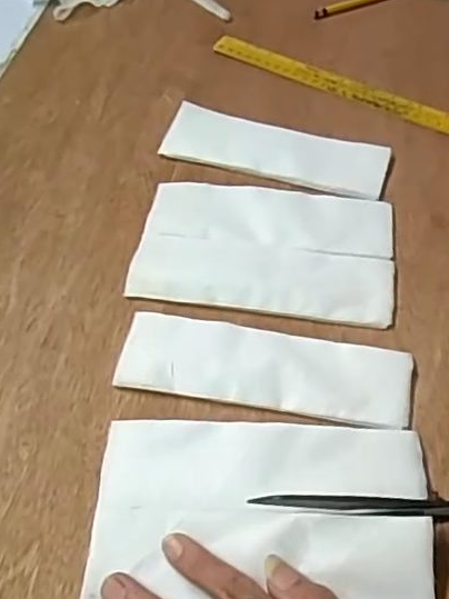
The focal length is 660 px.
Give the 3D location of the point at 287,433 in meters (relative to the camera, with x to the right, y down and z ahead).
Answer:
(0.038, 0.081, 0.394)

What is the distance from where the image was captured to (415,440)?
0.392 metres

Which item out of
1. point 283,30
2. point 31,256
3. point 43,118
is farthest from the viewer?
point 283,30

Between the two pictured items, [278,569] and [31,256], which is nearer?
[278,569]

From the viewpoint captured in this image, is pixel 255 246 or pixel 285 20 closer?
pixel 255 246

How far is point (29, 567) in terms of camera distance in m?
0.364

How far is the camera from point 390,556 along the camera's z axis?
34.4 cm

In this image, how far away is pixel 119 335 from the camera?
446mm

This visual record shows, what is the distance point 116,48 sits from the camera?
2.098ft

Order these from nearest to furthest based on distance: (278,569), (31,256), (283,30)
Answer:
(278,569) < (31,256) < (283,30)

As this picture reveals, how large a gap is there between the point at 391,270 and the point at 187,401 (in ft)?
0.574

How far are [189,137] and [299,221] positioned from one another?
0.415ft

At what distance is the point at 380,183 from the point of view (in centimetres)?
51.8

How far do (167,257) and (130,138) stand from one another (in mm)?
147

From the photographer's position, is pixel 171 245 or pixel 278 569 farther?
pixel 171 245

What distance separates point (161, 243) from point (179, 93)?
0.180 meters

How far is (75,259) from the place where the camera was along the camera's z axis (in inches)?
19.09

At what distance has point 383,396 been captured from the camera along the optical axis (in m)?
0.410

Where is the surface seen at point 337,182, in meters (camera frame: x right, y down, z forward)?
(0.091, -0.094, 0.519)

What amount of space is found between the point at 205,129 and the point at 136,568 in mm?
346

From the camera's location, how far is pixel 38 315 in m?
0.458

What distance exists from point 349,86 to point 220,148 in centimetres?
14.9

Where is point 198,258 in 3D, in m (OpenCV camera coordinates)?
(-0.018, -0.030, 0.472)
